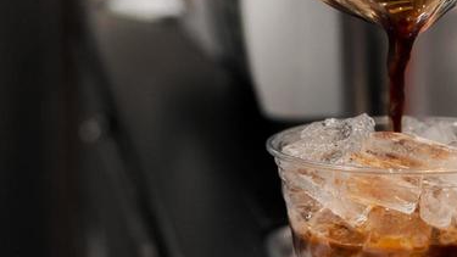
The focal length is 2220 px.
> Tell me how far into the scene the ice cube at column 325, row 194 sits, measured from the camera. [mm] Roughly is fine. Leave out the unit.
750
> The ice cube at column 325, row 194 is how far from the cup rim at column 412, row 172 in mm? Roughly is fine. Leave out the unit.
33
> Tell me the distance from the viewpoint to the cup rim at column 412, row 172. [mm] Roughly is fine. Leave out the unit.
737
